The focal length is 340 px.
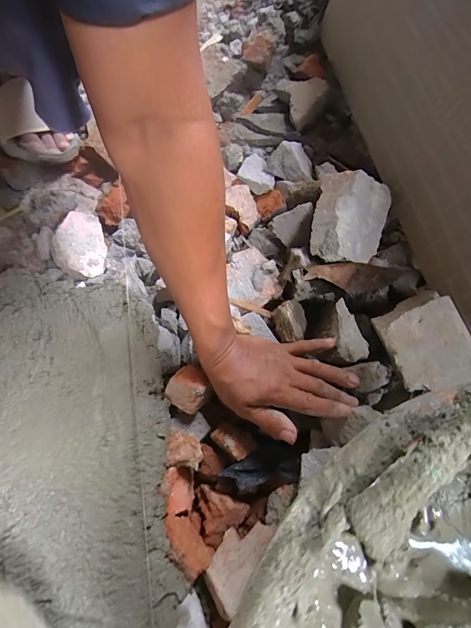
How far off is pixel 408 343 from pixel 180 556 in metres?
0.30

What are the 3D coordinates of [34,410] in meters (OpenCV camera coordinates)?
(-0.206, 0.099, 0.349)

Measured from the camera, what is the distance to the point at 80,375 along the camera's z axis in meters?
0.36

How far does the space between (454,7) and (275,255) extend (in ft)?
1.08

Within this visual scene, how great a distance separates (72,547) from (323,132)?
2.189 feet

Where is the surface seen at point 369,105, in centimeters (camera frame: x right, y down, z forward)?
(19.2, -29.9, 48.7)

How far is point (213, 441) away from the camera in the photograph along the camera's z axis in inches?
15.20

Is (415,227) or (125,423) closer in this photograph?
(125,423)

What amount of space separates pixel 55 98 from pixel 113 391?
0.878ft

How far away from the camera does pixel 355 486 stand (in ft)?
0.49

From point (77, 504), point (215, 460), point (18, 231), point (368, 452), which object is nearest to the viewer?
point (368, 452)

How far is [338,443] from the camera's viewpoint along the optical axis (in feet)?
1.14

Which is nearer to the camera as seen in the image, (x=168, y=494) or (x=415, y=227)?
(x=168, y=494)

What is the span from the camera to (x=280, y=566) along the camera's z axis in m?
0.14

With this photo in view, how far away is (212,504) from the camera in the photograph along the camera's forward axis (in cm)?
35.3

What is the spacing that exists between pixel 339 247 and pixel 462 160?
0.15 metres

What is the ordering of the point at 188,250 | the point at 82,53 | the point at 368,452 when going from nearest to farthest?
the point at 368,452
the point at 82,53
the point at 188,250

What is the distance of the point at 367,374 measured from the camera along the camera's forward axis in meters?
0.37

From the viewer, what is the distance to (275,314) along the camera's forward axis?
42.0 centimetres

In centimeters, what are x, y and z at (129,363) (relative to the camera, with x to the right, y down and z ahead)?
(-11.7, 5.4, 37.3)

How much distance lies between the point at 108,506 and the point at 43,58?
0.37 metres

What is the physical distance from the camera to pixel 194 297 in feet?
1.01

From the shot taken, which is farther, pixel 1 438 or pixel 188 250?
pixel 1 438
